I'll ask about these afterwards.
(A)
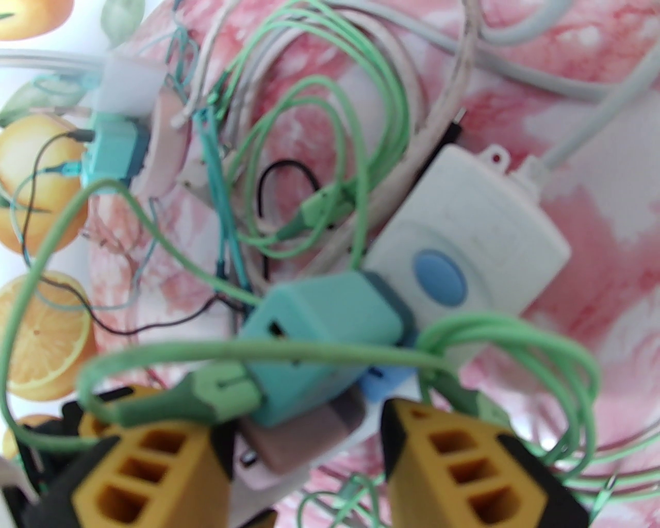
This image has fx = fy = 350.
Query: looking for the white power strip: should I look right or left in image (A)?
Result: right
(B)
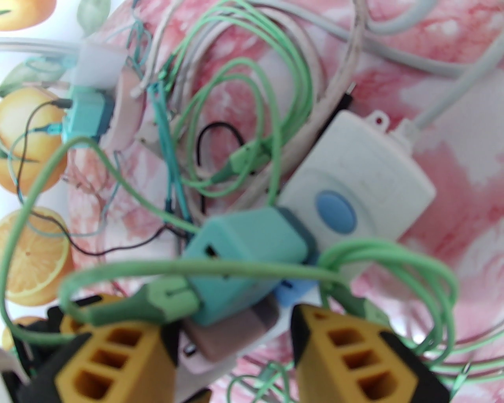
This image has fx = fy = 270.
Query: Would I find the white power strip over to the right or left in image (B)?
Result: right
